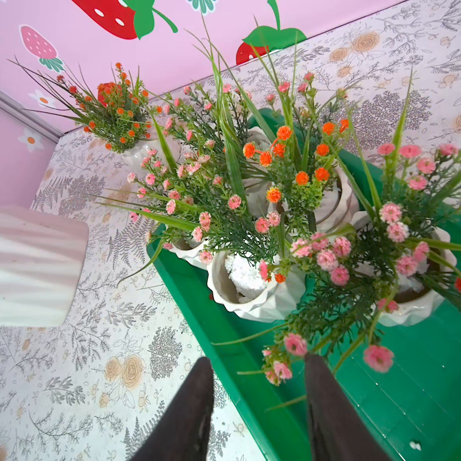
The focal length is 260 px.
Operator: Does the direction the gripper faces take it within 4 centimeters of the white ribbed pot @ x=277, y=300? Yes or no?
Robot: No.
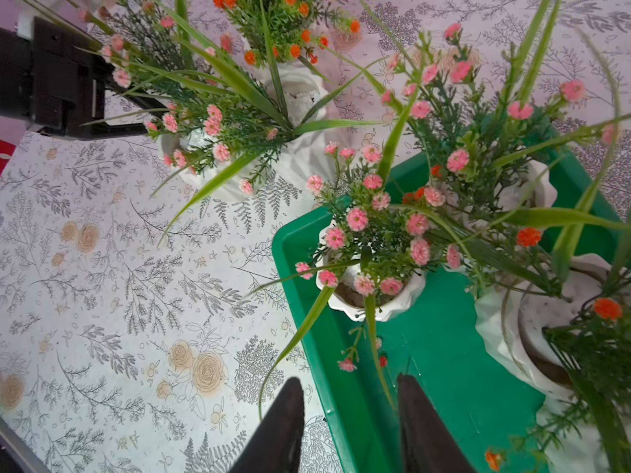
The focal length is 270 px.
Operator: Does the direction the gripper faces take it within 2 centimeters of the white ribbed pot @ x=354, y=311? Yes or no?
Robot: No.
